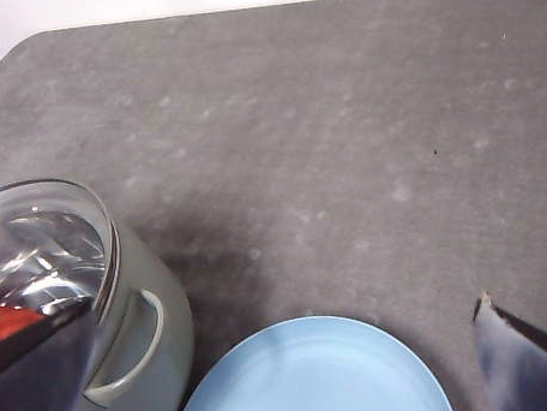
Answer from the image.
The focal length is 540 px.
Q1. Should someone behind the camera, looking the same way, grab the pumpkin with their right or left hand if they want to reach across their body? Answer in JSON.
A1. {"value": "right"}

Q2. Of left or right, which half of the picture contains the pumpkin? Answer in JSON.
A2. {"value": "left"}

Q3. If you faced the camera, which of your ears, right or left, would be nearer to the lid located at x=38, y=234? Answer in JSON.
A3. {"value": "right"}

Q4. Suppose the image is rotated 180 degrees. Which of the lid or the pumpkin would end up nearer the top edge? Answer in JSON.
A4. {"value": "the pumpkin"}

